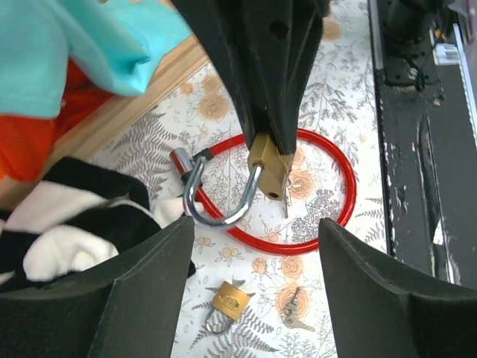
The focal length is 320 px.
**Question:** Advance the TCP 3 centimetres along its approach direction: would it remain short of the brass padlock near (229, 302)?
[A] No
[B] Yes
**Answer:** B

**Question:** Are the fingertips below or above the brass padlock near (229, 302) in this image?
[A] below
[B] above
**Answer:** B

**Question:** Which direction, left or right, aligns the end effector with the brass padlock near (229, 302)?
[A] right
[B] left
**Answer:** B

